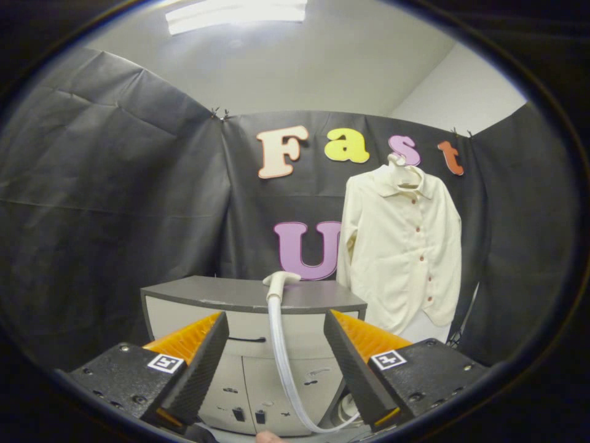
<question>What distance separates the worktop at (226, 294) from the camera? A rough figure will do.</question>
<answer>424 mm</answer>
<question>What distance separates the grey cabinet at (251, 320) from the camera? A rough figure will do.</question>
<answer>344 mm</answer>
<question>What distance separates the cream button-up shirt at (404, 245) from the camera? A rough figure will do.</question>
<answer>522 mm</answer>
